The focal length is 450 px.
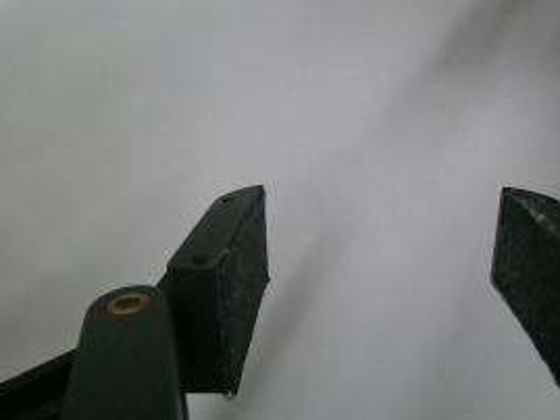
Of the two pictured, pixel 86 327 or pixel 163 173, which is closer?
pixel 86 327

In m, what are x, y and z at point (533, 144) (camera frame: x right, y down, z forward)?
(0.109, -0.028, 0.183)

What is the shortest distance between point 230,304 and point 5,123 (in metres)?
0.123

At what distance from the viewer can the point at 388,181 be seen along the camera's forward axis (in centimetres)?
16.9

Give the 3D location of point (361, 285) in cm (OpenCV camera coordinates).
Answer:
(2.8, 2.6, 15.3)

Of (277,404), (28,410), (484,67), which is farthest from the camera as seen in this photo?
(484,67)

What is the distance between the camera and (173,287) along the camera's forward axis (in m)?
0.076

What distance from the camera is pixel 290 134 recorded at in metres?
0.172

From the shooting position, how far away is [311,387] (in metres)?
0.139

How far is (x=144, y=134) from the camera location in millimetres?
166

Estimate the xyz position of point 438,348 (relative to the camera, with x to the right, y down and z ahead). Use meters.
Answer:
(0.054, 0.047, 0.147)

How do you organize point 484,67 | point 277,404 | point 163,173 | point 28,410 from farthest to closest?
point 484,67
point 163,173
point 277,404
point 28,410

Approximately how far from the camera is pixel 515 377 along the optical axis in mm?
146

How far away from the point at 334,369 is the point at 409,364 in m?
0.025

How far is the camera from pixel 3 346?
0.137 metres

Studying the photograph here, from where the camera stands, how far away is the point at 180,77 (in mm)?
176

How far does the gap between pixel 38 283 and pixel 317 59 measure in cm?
12.8

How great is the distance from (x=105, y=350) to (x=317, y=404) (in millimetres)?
91

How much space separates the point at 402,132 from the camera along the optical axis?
0.583 feet

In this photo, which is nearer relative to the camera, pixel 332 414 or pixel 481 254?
pixel 332 414

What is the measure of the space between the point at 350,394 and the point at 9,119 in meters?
0.144

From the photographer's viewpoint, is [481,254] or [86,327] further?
[481,254]

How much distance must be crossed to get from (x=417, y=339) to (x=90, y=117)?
136 millimetres
